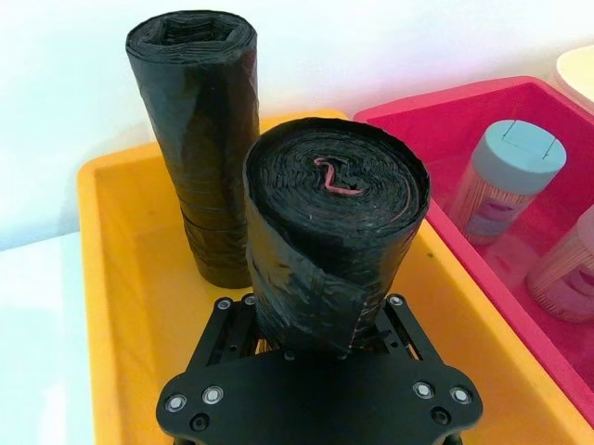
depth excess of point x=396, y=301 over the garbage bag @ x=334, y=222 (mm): 57
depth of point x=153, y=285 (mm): 246
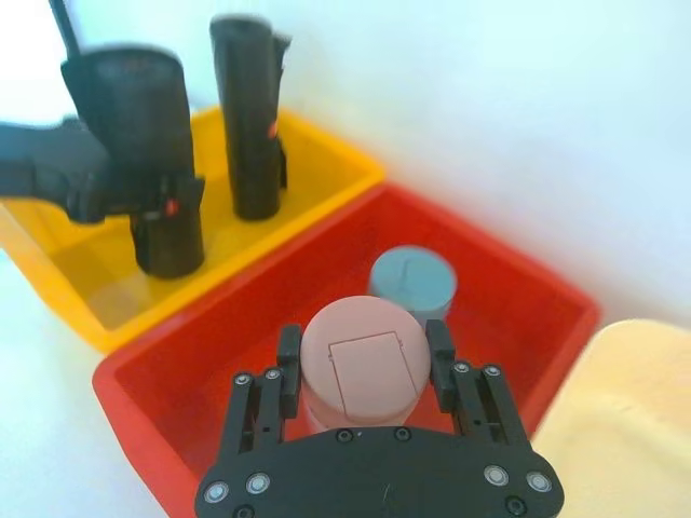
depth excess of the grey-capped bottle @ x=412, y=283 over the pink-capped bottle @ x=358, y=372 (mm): 86
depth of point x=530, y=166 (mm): 288
